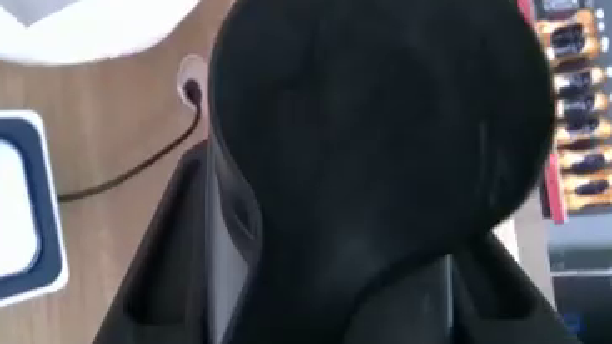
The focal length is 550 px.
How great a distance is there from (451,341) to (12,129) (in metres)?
0.247

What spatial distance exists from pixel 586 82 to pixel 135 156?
5.278ft

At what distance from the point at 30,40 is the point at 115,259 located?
18.3 cm

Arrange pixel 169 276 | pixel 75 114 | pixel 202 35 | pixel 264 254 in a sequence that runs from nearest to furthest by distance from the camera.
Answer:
pixel 264 254 → pixel 169 276 → pixel 75 114 → pixel 202 35

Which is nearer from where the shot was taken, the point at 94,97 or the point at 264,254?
the point at 264,254

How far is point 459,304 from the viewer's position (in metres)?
0.085

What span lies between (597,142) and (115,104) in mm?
1614

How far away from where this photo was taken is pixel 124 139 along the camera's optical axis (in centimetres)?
40.9

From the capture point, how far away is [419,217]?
0.194 ft

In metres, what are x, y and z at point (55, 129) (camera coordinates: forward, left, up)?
(0.354, 0.170, 0.029)

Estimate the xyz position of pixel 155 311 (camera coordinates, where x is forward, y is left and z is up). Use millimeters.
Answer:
(83, 24, -22)

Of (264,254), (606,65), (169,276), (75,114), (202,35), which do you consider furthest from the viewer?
(606,65)

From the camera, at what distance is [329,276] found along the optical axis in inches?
2.33

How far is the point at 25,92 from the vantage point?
33.7 cm

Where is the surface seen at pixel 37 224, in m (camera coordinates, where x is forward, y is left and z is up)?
(0.263, 0.136, -0.027)

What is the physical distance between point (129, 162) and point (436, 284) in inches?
14.49

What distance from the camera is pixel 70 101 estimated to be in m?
0.369

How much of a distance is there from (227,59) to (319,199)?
1.9cm

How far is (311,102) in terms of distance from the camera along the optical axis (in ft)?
0.199

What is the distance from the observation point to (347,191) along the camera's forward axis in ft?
0.195

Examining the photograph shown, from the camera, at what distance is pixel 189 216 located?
96mm

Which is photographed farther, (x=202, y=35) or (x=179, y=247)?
(x=202, y=35)

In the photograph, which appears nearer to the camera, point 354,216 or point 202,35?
point 354,216
